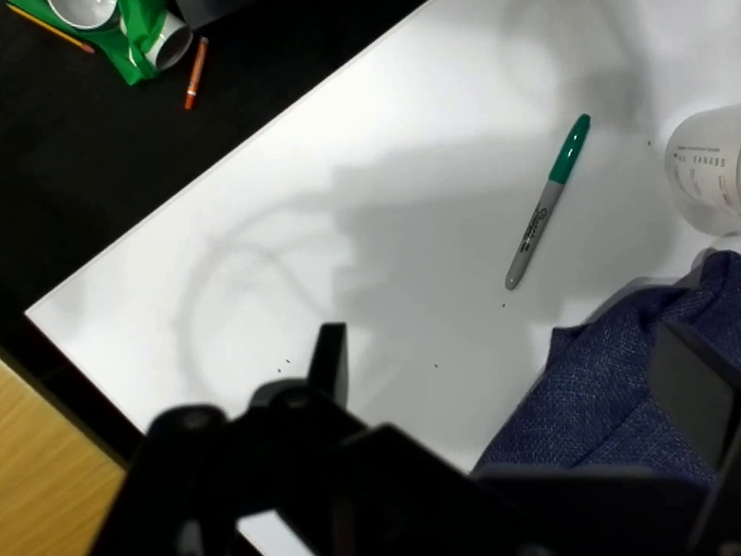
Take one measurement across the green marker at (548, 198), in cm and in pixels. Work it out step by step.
Physical size: about 13.4 cm
Opposite edges: (509, 290), (585, 114)
Apparent size = sqrt((585 - 509)^2 + (290 - 114)^2) = 192 px
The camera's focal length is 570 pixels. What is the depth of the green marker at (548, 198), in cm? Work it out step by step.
Depth = focal length * physical size / apparent size = 570 * 13.4 / 192 = 39.8 cm
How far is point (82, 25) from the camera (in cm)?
94.5
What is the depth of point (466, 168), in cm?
40.7
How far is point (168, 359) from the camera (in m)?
0.428
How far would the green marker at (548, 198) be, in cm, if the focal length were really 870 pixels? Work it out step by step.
Depth = focal length * physical size / apparent size = 870 * 13.4 / 192 = 60.7 cm
